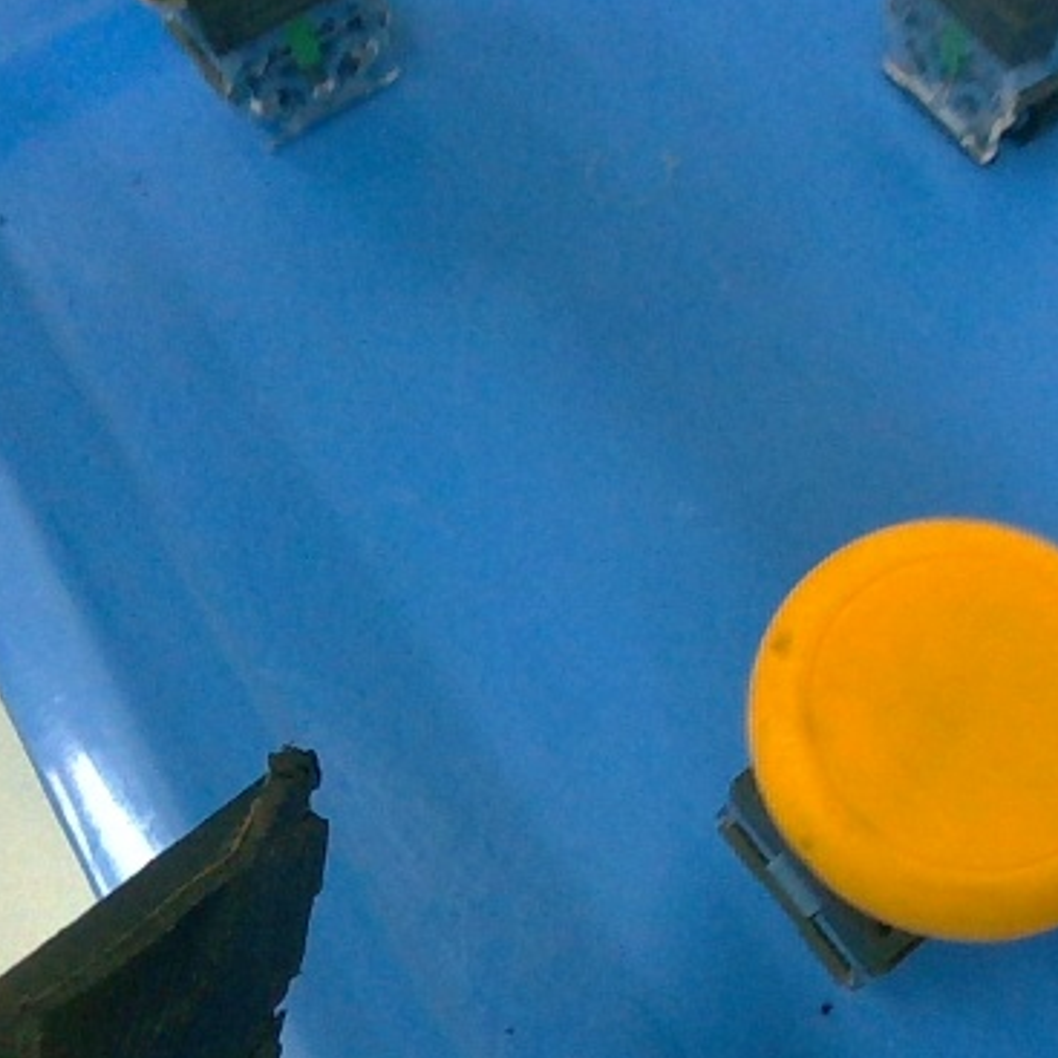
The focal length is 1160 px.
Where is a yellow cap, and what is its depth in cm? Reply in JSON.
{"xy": [961, 730], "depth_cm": 9.9}
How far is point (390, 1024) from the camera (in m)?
0.153
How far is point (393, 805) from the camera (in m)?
0.172
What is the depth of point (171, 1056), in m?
0.077
